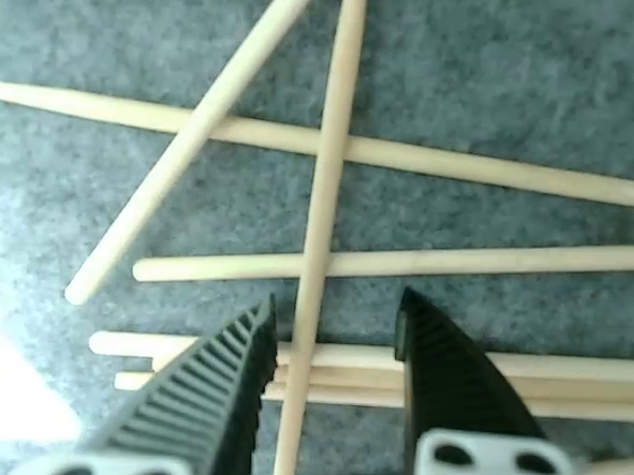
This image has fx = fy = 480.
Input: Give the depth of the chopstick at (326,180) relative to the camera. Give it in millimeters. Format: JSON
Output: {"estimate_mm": 114}
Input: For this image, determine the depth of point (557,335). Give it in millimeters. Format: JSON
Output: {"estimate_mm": 128}
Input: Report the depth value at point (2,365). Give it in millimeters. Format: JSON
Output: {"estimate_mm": 133}
